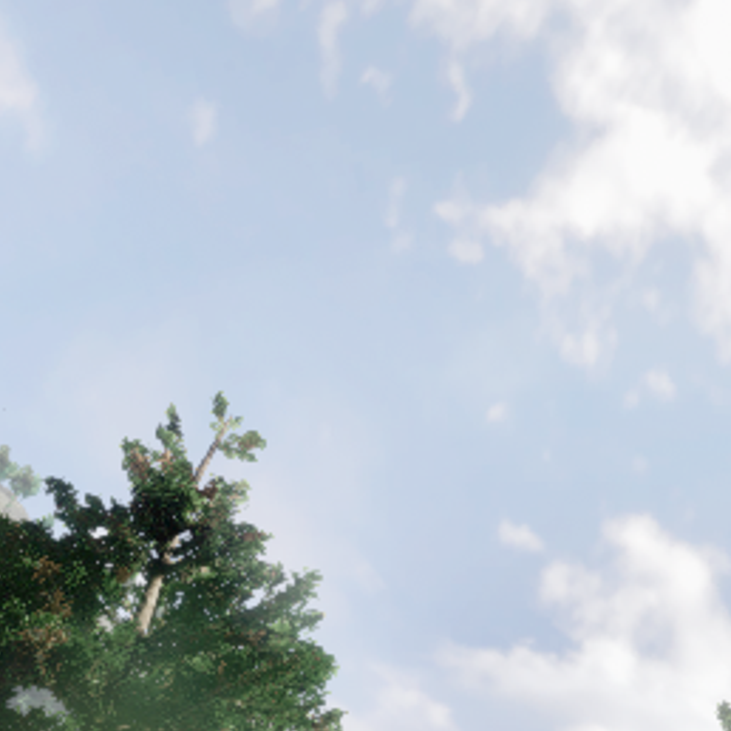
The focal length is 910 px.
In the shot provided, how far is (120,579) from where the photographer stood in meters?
7.88

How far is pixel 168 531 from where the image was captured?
8164 millimetres

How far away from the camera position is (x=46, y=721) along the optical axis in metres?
6.71

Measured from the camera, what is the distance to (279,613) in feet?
26.2

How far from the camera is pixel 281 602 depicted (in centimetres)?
784

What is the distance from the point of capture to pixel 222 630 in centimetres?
810

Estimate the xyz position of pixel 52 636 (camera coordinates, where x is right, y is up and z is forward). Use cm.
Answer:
(-231, -204, 668)

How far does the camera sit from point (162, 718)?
7466 millimetres

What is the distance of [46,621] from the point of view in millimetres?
6281

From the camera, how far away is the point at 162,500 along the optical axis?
25.5 ft

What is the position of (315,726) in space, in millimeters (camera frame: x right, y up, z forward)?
(-477, -3581, 8626)

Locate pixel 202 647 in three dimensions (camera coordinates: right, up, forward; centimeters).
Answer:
(-150, -265, 829)
